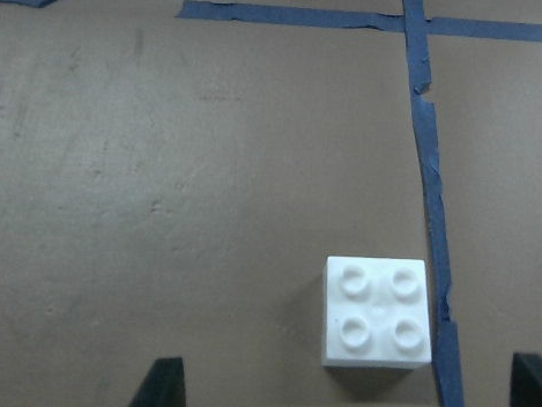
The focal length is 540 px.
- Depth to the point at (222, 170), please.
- 20.5 centimeters
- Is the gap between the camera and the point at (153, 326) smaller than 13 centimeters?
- No
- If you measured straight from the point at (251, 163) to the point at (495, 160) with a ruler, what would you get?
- 9.8 centimeters
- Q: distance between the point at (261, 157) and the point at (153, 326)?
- 7.3 centimeters
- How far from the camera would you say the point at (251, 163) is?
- 20.7 centimeters
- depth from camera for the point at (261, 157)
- 20.8 centimeters
